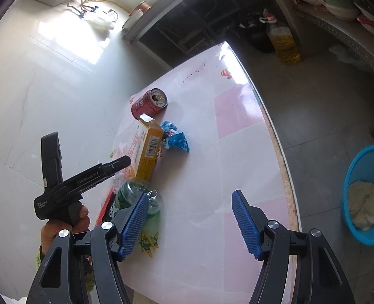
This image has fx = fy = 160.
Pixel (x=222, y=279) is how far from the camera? About 12.3 cm
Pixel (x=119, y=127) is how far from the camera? About 64.1 cm
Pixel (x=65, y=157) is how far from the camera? About 47.1 cm
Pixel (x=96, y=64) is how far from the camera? About 66.7 cm
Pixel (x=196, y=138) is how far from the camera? About 25.7 cm
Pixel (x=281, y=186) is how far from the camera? About 13.2 cm
